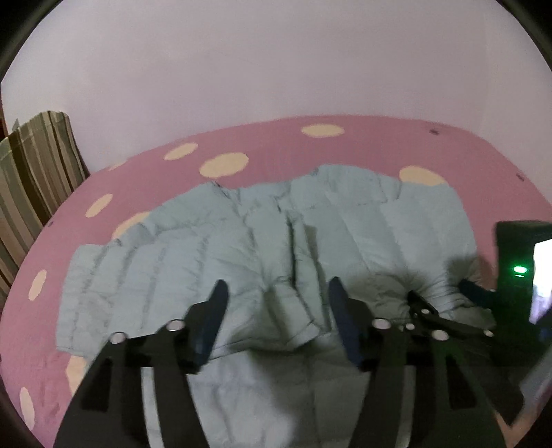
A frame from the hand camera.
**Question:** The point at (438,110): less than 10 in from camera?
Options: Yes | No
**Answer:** No

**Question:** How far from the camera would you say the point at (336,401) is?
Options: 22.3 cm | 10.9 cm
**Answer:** 10.9 cm

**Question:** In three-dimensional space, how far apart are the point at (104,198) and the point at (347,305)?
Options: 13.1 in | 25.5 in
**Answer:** 25.5 in

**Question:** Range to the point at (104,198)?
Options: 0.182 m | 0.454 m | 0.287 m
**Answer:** 0.454 m

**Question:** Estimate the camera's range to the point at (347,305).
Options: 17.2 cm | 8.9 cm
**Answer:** 8.9 cm

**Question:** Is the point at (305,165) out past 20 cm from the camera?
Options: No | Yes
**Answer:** Yes

